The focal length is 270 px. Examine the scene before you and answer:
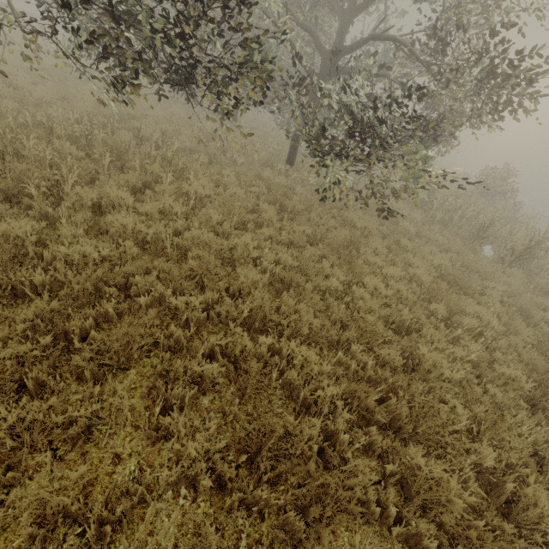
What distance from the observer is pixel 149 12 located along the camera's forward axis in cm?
445

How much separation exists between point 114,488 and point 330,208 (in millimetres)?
9423

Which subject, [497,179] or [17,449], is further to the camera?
[497,179]

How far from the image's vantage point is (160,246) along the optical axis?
16.9ft

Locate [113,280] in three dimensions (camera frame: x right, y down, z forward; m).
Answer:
(-2.32, 0.09, 3.96)

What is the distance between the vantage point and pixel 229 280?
476cm

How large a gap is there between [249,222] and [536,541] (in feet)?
23.3

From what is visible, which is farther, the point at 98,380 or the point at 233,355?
the point at 233,355

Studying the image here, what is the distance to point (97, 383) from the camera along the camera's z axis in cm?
304

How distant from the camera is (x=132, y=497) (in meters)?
2.39

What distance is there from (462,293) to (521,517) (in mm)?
5392

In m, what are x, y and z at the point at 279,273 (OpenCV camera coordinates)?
(0.09, -0.02, 5.23)

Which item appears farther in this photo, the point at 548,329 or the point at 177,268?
the point at 548,329

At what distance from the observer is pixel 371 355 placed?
4.49 m

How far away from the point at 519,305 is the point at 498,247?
237 inches

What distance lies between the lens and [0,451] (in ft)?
7.76

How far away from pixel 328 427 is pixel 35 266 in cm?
453

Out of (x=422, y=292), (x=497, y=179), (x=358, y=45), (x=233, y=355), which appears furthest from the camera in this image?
(x=497, y=179)

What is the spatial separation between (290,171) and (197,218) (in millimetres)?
6130

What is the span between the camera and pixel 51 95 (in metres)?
9.30

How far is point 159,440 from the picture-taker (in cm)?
280

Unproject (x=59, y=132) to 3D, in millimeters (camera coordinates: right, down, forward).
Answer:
(-5538, -3659, 7074)

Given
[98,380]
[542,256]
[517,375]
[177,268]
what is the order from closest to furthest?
1. [98,380]
2. [177,268]
3. [517,375]
4. [542,256]
